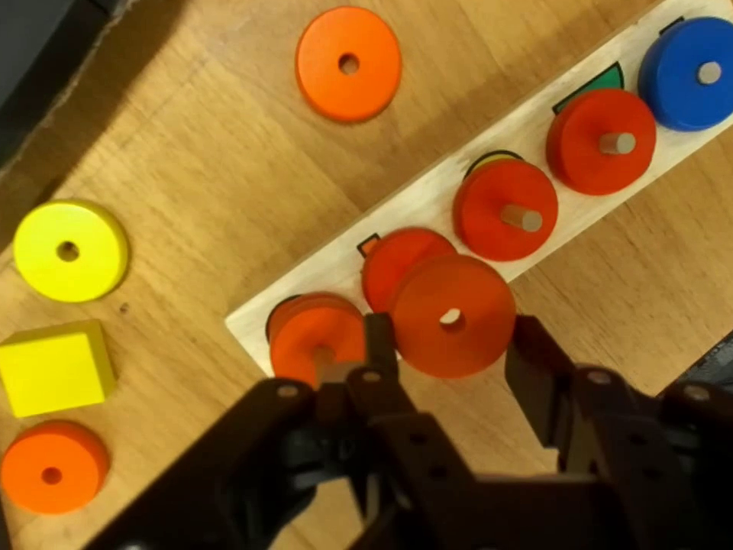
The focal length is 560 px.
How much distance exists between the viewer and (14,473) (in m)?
0.210

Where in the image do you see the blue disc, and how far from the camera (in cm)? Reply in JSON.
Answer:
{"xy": [676, 76], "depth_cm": 19.4}

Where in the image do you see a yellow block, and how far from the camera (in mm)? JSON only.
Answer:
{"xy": [55, 374], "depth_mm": 198}

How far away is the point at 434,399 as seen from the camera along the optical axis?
23.7cm

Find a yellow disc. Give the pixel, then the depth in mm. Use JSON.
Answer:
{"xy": [85, 263], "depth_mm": 195}

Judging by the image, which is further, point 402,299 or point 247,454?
point 402,299

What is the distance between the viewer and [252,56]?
196mm

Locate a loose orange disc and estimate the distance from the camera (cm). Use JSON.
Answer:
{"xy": [334, 88], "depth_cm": 19.2}

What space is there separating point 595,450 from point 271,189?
146mm

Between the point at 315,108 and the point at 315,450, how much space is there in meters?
0.122

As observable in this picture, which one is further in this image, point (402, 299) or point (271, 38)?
point (271, 38)

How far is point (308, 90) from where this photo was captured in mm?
191

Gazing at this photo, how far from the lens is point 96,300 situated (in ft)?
0.684

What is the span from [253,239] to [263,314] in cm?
2.9

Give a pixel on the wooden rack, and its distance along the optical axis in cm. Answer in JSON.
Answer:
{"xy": [432, 196], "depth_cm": 20.4}

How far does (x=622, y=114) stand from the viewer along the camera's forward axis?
7.62 inches

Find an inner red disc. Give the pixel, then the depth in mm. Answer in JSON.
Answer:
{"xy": [486, 211], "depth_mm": 194}

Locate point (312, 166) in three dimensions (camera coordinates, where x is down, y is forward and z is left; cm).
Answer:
(-4.0, 20.8, 2.0)

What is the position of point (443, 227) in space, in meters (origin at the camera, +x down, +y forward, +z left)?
(-0.018, 0.208, -0.028)

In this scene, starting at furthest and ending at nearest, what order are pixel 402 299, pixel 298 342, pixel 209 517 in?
pixel 298 342 → pixel 402 299 → pixel 209 517

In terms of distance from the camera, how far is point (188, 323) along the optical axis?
215 millimetres

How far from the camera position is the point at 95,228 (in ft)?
0.633

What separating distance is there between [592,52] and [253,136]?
124 mm
